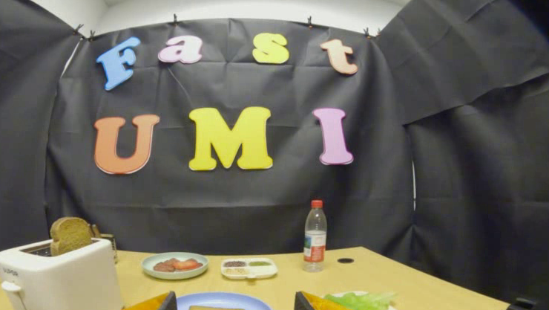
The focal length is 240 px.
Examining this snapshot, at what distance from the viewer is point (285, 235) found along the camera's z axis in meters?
0.969

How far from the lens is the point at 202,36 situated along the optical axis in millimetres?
1119

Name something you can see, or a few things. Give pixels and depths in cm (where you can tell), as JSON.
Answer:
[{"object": "white toaster", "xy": [60, 285], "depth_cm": 15.2}, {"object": "pale green plate", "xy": [174, 266], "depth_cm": 56.3}, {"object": "clear bottle", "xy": [314, 236]}, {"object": "small divided white dish", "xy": [248, 267], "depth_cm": 62.0}, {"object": "brown bread slice", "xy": [70, 235], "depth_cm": 23.4}]

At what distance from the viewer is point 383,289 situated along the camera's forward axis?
0.434 meters

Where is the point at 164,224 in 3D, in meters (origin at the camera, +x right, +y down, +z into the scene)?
(-0.452, 0.317, 0.869)

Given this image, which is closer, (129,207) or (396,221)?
(129,207)

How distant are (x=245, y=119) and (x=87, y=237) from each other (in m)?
0.877

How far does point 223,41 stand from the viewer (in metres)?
1.130

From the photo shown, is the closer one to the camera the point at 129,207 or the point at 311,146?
the point at 129,207

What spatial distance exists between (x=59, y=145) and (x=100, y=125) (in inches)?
9.23

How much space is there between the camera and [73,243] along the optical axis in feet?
0.771

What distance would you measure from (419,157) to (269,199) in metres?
0.804

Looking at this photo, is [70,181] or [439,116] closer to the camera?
[70,181]

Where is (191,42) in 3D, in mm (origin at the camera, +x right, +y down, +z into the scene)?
(-414, -711, 1092)

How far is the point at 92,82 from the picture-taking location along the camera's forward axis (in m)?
0.918

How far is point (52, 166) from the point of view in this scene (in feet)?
2.406

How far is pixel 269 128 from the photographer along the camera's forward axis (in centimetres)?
107.6

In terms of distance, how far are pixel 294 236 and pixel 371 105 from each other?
844 mm
